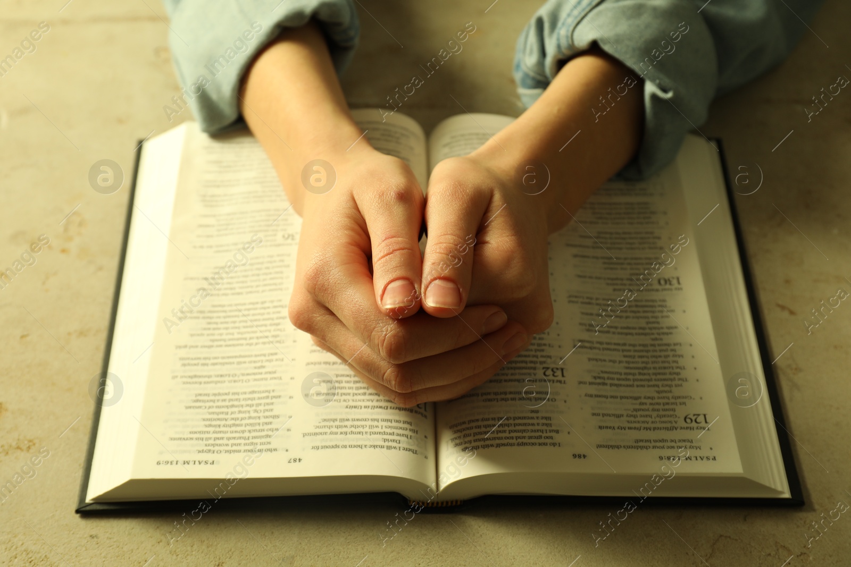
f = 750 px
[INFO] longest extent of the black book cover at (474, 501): 284 mm.
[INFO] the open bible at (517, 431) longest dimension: 286 mm.
